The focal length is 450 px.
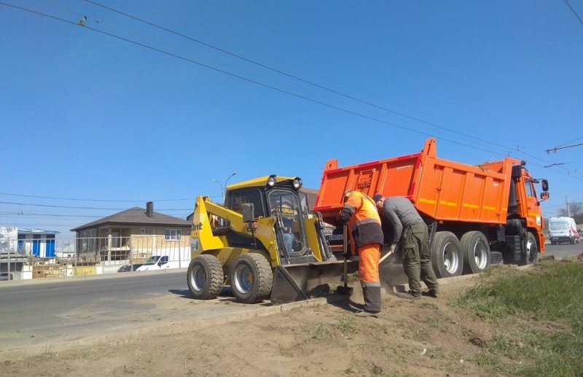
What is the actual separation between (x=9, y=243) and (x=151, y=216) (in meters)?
23.8

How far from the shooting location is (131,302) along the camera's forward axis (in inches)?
354

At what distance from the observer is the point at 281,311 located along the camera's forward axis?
583 cm

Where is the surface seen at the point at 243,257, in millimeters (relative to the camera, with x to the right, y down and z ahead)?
(-812, 1165, 7617)

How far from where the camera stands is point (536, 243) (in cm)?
1362

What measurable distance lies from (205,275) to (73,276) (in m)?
13.3

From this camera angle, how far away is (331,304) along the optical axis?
20.8ft

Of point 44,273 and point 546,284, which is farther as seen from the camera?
point 44,273

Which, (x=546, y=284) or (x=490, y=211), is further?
(x=490, y=211)

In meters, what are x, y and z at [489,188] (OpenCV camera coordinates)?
(4.80, 0.00, 10.88)

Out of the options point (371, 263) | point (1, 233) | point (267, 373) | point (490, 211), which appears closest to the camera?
point (267, 373)

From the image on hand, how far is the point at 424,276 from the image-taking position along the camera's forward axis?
692 cm

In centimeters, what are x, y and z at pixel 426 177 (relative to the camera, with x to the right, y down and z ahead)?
(266, -22, 881)

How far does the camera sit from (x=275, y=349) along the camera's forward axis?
4348mm

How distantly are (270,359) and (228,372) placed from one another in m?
0.48

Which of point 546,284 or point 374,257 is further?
point 546,284

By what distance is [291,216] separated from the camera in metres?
8.35

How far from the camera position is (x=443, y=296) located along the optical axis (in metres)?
6.86

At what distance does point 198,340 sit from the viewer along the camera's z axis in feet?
15.1

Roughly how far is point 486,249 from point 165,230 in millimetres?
35742

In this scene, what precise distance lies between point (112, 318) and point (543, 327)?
6117 mm

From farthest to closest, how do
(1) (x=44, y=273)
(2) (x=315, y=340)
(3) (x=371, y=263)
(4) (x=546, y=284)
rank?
(1) (x=44, y=273)
(4) (x=546, y=284)
(3) (x=371, y=263)
(2) (x=315, y=340)

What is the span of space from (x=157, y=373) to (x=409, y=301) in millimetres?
3820
